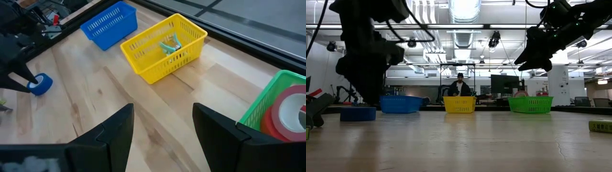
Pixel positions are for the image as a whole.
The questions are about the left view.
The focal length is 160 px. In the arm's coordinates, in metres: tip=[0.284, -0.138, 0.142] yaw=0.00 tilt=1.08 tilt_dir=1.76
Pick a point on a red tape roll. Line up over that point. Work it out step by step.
Red tape roll: at (287, 112)
Going straight down, the gripper lands at: (194, 162)
Offset right in the image ~ 0.121 m
Offset up in the image ~ 0.037 m
Image right, in the arm's axes = (cos(yaw), sin(yaw)) = (cos(0.00), sin(0.00)) = (1.000, 0.000)
Image up, in the arm's axes = (-sin(yaw), cos(yaw)) = (0.000, 1.000)
Move = offset right * image right + offset up * image up = 0.121 * (1.000, 0.000) + 0.037 * (0.000, 1.000) = (0.121, 0.037) m
Target = tip + move = (0.284, -0.138) + (0.121, 0.037) = (0.405, -0.101) m
Distance to move = sqrt(0.121**2 + 0.037**2) = 0.127 m
Lined up before the move (within 0.02 m)? 0.127 >= 0.02, so no
